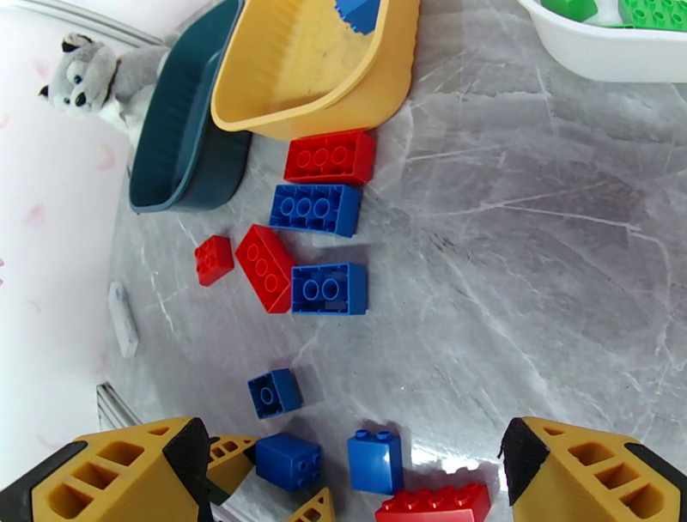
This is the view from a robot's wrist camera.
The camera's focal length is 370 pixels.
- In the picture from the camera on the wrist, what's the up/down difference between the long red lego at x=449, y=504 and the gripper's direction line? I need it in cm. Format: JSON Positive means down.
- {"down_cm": 11}
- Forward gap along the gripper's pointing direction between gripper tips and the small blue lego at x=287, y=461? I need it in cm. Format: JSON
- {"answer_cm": 8}
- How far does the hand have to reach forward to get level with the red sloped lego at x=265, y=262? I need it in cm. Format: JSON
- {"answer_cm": 18}
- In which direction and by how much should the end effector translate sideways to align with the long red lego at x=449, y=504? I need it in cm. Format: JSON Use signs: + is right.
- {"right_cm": 5}
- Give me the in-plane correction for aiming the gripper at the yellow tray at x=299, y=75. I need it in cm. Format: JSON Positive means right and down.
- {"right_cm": -5, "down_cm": -10}
